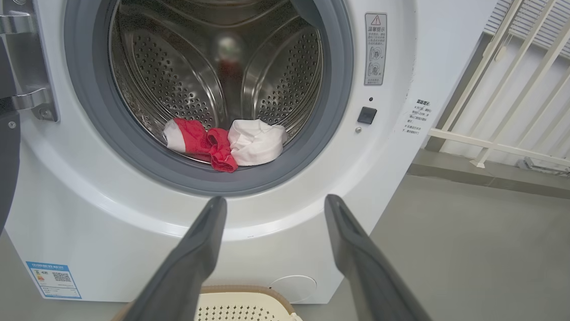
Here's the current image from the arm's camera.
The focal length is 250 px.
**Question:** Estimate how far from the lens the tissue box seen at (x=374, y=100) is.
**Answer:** not in the image

**Question:** Which object has the greater depth, the white washing machine seen at (x=102, y=228) or the surface at (x=508, y=52)?
**Answer:** the surface at (x=508, y=52)

**Question:** Give the pixel coordinates of a white railing.
**Answer:** (x=533, y=86)

**Question:** Give a pixel on a cream basket, and its distance along the optical axis in mm.
**Answer:** (x=244, y=315), 439 mm

